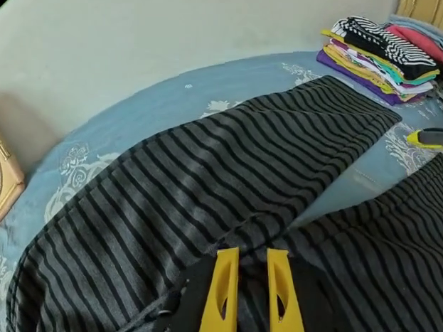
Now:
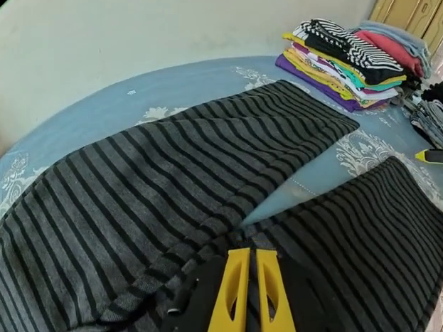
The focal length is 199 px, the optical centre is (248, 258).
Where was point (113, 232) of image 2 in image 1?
[200, 209]
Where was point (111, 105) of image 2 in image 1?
[169, 98]
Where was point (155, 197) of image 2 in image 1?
[237, 180]
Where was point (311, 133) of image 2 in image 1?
[362, 126]
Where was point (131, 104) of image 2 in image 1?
[191, 97]
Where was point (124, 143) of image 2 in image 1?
[199, 132]
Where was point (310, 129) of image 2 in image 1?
[361, 123]
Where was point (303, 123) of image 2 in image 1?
[354, 117]
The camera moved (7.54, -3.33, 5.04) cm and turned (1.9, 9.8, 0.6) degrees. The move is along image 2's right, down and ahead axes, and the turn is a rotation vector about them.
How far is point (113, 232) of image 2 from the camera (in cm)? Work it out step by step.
Match in image 1: (200, 209)
Lens distortion: too large to triangulate
Depth by eye: about 28.1 cm
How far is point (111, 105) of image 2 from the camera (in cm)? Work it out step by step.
Match in image 1: (169, 98)
Lens distortion: too large to triangulate
Depth by eye: about 41.0 cm
